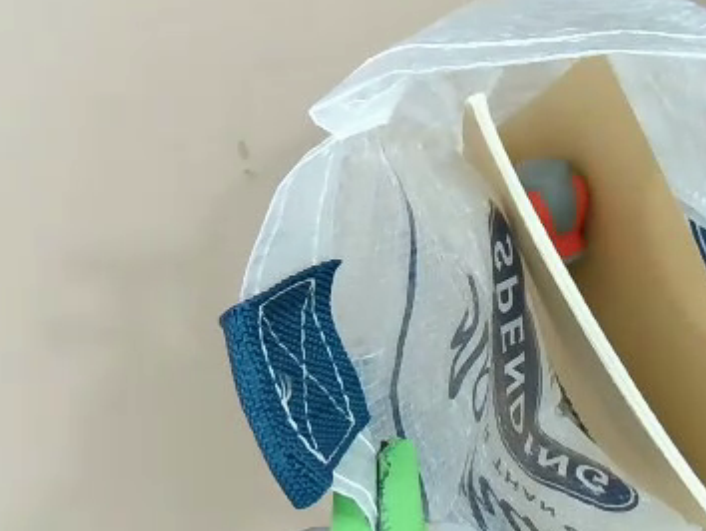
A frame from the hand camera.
1. the camera and the spot at (10, 100) less than 20 cm apart?
no
2. Can you estimate how far the spot at (204, 52) is from the spot at (300, 142)?
Roughly 7.4 cm in a straight line.
3. the depth at the spot at (100, 158)?
About 37.4 cm from the camera.
4. Where along the depth axis is the spot at (204, 52), counting from the camera?
It's roughly 38.0 cm from the lens.
